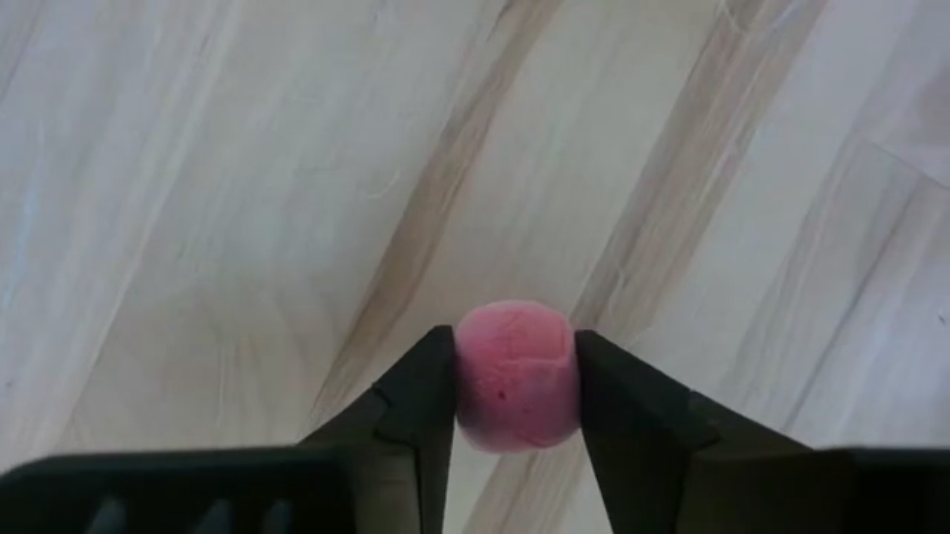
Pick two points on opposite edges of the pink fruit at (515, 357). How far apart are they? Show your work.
True span ≈ 2.9 cm
Opposite edges: (513, 302), (521, 450)
Span in pixels = √((521 − 513)² + (450 − 302)²) = 148 px
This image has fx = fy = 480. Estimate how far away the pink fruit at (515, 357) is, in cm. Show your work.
Depth = focal length × true span ÷ span in pixels = 480 × 2.9 ÷ 148 = 9.4 cm
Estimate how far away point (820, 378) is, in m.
0.131
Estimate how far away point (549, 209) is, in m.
0.115
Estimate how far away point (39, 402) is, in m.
0.103
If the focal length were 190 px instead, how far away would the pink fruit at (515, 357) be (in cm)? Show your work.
Depth = focal length × true span ÷ span in pixels = 190 × 2.9 ÷ 148 = 3.7 cm
